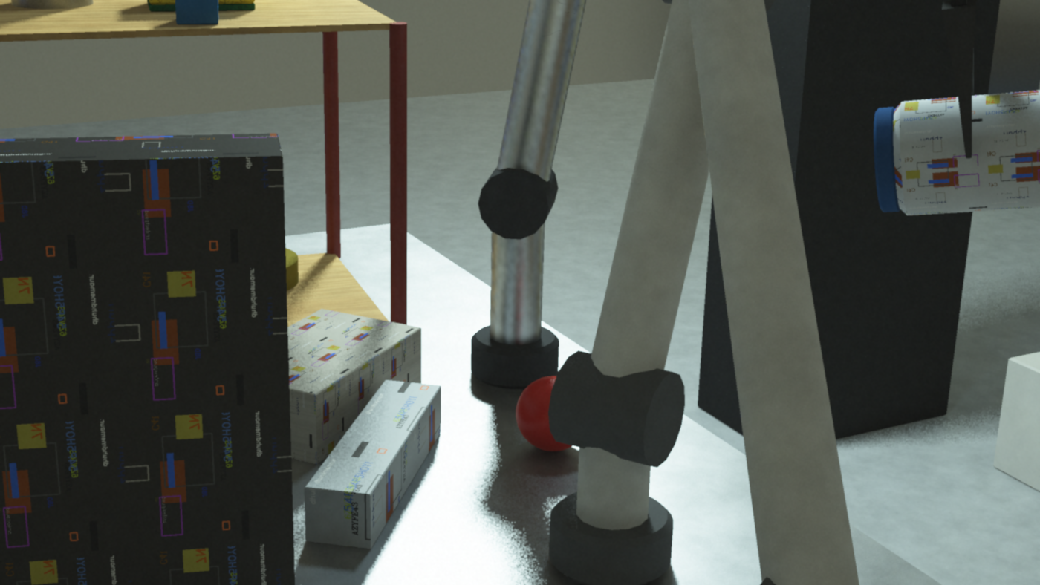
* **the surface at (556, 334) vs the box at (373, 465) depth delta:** 36 cm.
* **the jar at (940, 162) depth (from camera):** 111 cm.
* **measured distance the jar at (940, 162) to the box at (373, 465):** 48 cm.
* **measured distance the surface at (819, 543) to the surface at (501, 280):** 55 cm.
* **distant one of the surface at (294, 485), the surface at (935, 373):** The surface at (935, 373).
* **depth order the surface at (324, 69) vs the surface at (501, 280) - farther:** The surface at (324, 69).
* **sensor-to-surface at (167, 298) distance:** 79 cm.
